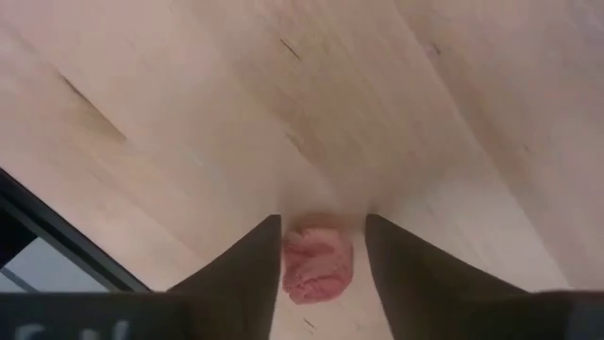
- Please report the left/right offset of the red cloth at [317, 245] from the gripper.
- Left: 0.4 cm
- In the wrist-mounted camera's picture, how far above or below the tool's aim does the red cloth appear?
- Down: 0.4 cm
